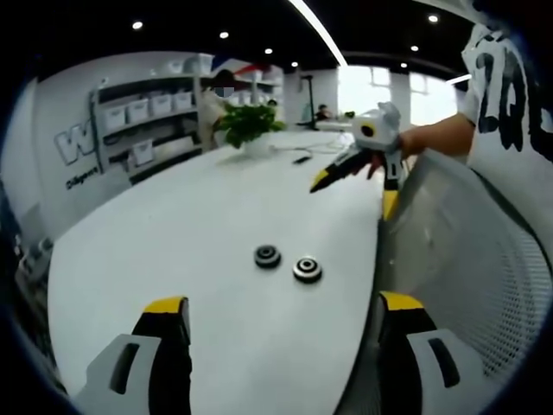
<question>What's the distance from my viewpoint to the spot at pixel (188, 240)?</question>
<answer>36.1cm</answer>
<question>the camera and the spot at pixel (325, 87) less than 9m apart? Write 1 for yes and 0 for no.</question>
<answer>1</answer>
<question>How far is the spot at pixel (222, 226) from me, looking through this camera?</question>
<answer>39.9cm</answer>
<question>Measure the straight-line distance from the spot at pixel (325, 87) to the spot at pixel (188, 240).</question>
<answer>541.4cm</answer>
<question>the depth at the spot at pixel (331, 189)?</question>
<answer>52.1cm</answer>
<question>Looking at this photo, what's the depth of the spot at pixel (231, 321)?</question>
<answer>20.4cm</answer>
